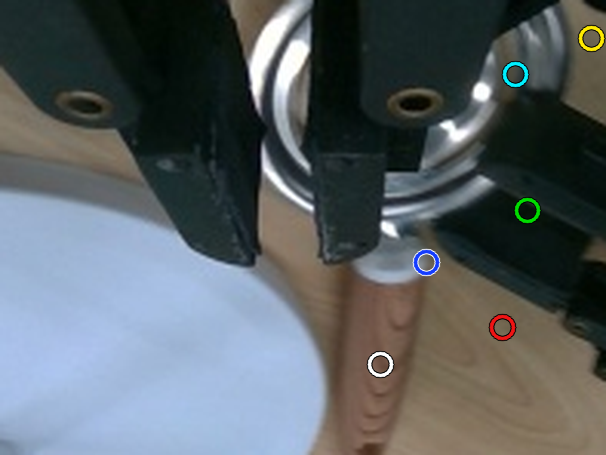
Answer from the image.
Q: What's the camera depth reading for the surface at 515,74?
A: about 0.148 m
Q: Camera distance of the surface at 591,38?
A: about 0.161 m
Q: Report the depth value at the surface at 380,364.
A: about 0.202 m
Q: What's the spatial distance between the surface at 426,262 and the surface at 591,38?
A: about 0.069 m
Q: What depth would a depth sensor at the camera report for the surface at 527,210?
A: about 0.177 m
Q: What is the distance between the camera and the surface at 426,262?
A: about 0.176 m
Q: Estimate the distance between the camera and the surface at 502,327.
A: about 0.234 m
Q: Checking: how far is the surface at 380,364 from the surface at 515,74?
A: about 0.096 m
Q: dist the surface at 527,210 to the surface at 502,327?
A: about 0.070 m
